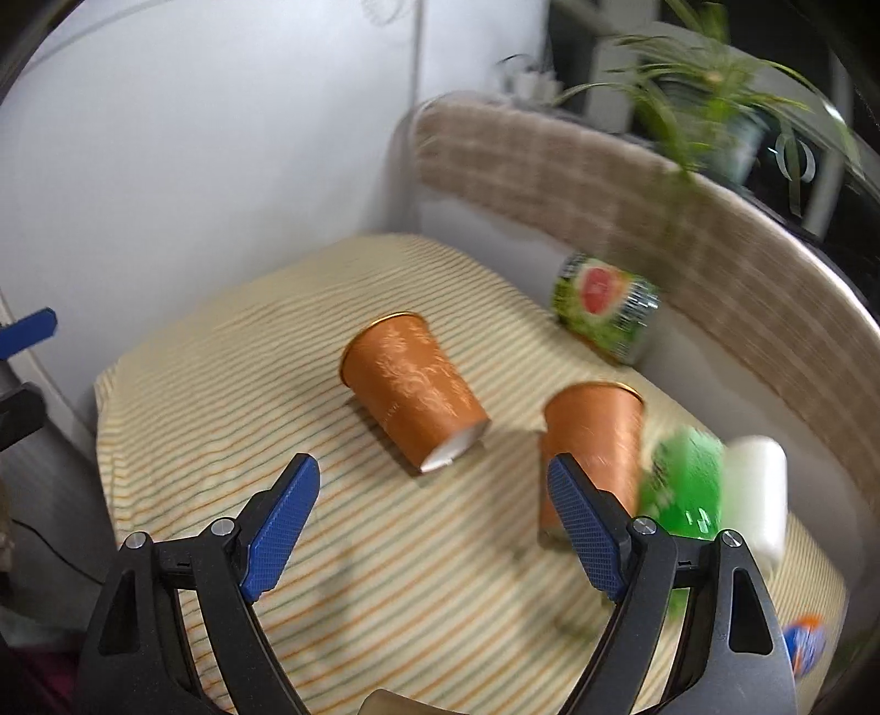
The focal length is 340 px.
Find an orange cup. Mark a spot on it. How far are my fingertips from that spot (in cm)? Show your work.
Where the fingertips would meet: pixel (436, 457), depth ≈ 12.9 cm
Orange cup: pixel (395, 366), depth ≈ 19.2 cm
Forward = object depth − fingertip depth = 19.2 − 12.9 = 6.3 cm
Right of the fingertips ≈ -2.2 cm
Down from the fingertips ≈ -3.6 cm
Distance = √(forward² + right² + down²) = √(6.3² + (-2.2)² + (-3.6)²) = 7.6 cm
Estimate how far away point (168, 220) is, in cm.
27.6
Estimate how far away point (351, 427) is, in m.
0.23
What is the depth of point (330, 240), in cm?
46.1
